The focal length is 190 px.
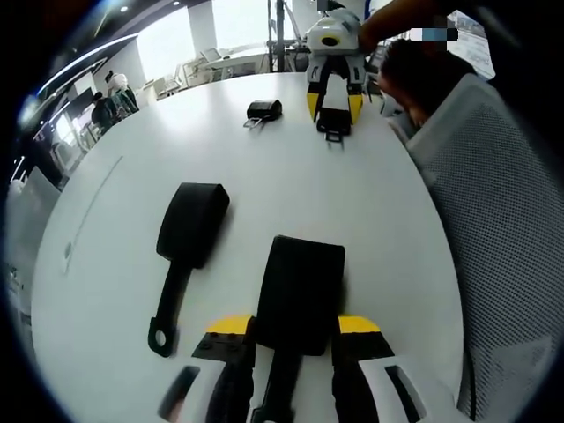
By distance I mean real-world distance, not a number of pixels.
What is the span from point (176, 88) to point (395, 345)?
4.520 meters

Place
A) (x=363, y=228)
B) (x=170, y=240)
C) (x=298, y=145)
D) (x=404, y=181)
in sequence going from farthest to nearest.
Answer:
1. (x=298, y=145)
2. (x=404, y=181)
3. (x=363, y=228)
4. (x=170, y=240)

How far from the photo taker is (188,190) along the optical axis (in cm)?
14.5

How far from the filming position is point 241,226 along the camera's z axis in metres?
0.159

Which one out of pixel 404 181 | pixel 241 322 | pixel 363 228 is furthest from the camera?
pixel 404 181

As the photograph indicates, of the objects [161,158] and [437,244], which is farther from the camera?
[161,158]

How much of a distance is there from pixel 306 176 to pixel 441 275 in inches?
6.65

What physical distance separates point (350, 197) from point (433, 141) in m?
0.178

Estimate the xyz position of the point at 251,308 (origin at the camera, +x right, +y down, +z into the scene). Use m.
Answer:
(-0.028, 0.061, 0.123)

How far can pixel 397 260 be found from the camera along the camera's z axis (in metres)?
0.138

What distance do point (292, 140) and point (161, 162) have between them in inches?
7.77

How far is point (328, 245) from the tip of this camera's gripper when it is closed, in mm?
50

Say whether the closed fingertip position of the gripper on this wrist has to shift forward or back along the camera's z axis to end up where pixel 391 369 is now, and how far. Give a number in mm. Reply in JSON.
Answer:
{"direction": "back", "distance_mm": 69}

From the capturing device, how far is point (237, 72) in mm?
1642

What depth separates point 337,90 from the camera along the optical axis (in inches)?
13.74

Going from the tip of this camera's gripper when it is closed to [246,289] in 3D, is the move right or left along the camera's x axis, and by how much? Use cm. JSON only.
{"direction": "left", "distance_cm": 3.7}

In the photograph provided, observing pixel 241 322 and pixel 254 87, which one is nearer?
pixel 241 322

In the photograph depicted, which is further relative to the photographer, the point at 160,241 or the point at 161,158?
the point at 161,158

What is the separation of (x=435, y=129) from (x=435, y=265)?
19.6 centimetres

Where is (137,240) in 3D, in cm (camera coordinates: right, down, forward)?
(-17.0, 1.7, 15.4)

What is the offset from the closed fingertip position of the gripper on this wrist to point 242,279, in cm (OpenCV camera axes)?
(-4.0, -1.7, 1.9)

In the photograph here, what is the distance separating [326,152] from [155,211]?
213 mm

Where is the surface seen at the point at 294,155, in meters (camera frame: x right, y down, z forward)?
(0.005, -0.081, 0.207)

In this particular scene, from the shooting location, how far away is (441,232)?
0.489ft

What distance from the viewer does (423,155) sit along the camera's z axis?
214 mm

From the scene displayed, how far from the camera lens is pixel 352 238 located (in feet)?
0.494

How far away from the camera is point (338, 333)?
0.268ft
